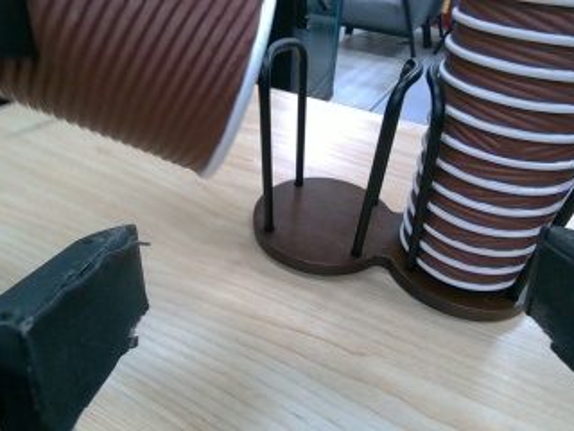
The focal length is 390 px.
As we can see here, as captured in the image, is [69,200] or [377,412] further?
[69,200]

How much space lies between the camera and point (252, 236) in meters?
0.294

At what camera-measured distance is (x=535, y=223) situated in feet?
0.659

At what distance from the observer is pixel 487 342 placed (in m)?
0.224

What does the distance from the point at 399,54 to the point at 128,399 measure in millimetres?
3330

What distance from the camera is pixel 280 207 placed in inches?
11.92

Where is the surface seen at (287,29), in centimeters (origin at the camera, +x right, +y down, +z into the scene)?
(0.5, -63.9, 133.9)

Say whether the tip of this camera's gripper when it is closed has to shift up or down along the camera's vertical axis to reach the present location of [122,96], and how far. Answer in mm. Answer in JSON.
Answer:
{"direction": "up", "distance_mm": 45}

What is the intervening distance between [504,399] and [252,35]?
21.0 centimetres

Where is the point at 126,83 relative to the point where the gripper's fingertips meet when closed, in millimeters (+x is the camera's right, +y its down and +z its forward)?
(-61, -48, 6)

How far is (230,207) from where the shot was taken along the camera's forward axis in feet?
1.056

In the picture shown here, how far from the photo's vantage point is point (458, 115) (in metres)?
0.188

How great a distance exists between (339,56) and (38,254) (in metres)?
2.973

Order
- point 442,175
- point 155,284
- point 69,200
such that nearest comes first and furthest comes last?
1. point 442,175
2. point 155,284
3. point 69,200

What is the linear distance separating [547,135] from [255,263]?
0.609ft

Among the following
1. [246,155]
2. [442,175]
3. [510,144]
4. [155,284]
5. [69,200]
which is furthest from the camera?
[246,155]

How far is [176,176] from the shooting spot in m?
0.356

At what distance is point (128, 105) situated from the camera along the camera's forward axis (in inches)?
4.84

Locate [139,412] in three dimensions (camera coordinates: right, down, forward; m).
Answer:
(-0.071, 0.094, 0.188)

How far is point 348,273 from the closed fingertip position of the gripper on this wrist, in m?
0.156

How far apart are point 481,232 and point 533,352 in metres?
0.081

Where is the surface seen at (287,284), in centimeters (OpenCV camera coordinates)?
(0.1, 4.5, 25.6)

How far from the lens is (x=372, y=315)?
23.8 centimetres

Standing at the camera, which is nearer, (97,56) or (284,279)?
(97,56)

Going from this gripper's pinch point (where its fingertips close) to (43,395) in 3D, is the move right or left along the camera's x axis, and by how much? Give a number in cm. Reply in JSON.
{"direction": "left", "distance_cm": 4.9}

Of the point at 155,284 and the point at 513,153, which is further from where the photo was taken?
the point at 155,284

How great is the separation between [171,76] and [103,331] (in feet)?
0.257
